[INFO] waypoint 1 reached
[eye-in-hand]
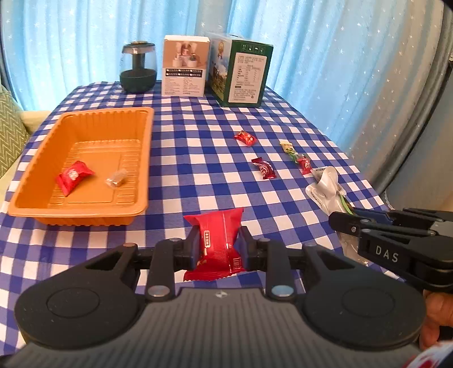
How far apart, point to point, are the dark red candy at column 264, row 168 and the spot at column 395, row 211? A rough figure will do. 26 cm
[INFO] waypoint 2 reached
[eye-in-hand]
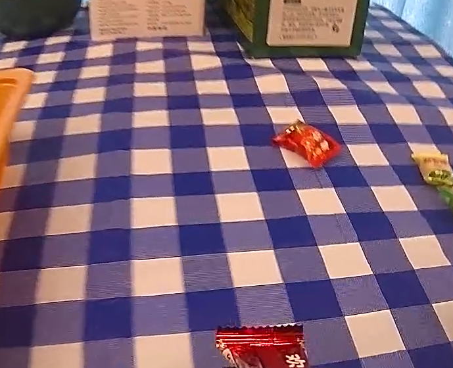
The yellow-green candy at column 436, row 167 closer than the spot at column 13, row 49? Yes
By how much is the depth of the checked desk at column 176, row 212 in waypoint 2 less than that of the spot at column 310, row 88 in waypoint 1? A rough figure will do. 55 cm
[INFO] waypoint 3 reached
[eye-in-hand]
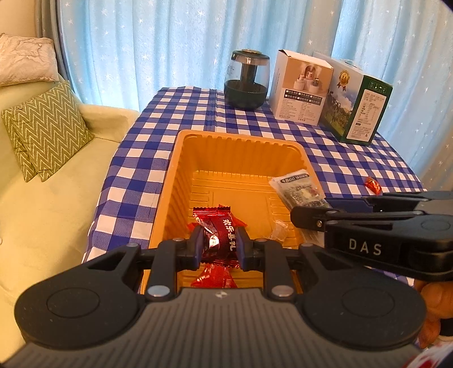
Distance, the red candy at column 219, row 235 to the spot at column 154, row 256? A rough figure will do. 6 cm
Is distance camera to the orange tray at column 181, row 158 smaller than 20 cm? No
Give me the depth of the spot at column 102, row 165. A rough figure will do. 84 cm
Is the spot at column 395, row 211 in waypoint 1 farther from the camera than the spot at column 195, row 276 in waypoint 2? No
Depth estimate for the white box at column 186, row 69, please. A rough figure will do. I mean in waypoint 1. 56 cm
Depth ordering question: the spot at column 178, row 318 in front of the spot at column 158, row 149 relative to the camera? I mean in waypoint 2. Yes
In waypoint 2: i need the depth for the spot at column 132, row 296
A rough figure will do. 26 cm
